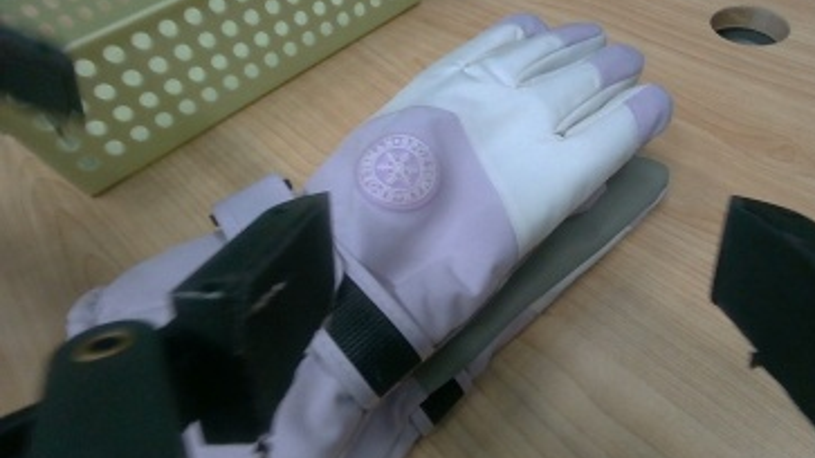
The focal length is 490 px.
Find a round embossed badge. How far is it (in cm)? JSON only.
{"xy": [398, 169], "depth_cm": 17.0}
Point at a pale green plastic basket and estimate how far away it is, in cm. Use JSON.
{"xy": [189, 14], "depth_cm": 26.8}
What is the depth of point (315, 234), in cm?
8.6
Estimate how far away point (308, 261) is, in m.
0.08
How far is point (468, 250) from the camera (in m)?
0.16
